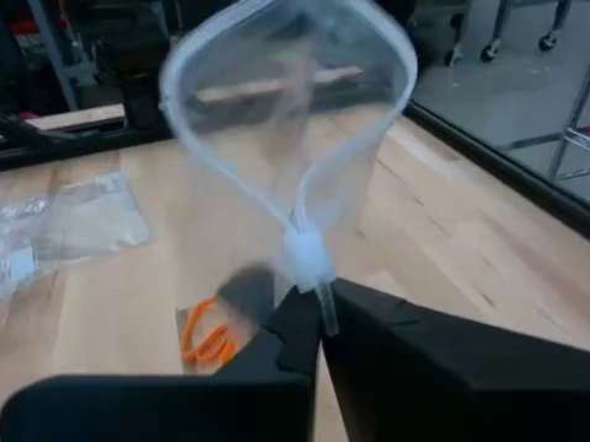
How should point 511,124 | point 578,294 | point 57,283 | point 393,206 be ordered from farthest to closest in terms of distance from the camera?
point 511,124 > point 393,206 > point 57,283 > point 578,294

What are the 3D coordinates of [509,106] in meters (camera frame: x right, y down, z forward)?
(1.264, -0.679, 2.397)

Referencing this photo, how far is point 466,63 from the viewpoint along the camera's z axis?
120.12 inches

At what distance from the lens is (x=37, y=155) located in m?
0.522

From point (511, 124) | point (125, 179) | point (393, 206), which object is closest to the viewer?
point (393, 206)

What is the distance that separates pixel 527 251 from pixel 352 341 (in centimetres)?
33.4

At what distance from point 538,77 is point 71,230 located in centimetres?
315.7

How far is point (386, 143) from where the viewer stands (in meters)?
0.529

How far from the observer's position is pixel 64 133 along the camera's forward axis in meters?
0.539

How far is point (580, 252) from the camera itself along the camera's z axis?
349mm

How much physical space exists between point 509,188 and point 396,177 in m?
0.117

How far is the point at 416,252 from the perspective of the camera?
358 mm

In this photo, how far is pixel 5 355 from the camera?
0.929ft

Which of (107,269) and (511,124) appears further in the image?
(511,124)

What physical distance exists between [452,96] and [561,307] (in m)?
2.527

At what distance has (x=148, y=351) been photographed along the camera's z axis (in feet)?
0.926

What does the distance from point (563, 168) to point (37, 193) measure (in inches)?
61.39

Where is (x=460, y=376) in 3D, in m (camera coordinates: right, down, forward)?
(0.018, 0.017, 0.044)

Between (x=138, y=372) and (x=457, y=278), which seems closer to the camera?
(x=138, y=372)

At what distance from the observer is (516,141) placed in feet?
6.646

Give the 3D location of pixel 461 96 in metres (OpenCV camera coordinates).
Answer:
(1.042, -0.783, 2.539)

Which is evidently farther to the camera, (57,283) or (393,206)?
(393,206)

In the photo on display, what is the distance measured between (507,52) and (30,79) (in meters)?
3.403
